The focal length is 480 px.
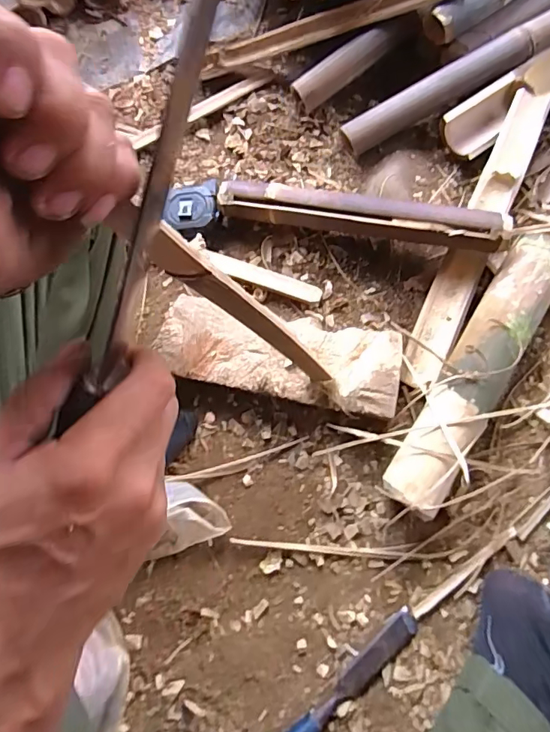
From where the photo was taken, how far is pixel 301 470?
60.5 centimetres

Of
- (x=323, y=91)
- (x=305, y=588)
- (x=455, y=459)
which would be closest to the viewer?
(x=455, y=459)

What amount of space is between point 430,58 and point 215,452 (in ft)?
2.288

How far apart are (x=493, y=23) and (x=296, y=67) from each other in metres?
0.321

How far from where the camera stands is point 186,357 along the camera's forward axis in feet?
1.947

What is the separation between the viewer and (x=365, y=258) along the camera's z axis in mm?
636

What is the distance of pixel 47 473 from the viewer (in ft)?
0.677

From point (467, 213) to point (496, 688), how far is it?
479mm

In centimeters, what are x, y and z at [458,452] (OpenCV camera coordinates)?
(19.5, 8.2, 51.6)

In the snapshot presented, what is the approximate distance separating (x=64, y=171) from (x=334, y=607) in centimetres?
53.3

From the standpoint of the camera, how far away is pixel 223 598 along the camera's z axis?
1.935 feet

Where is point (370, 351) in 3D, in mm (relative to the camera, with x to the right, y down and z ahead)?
(119, -26, 584)

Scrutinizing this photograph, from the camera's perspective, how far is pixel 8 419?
223mm

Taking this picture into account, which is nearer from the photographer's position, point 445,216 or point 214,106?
point 445,216

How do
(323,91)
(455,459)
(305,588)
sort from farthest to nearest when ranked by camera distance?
(323,91) > (305,588) > (455,459)

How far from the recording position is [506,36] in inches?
23.37

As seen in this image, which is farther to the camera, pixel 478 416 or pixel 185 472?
pixel 185 472

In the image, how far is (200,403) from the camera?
630mm

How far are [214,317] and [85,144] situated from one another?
44.2 centimetres

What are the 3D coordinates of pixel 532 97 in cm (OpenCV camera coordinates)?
(38.2, -39.7, 60.4)

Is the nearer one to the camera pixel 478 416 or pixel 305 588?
pixel 478 416

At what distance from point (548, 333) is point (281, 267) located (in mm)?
363

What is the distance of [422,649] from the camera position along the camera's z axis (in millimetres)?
553
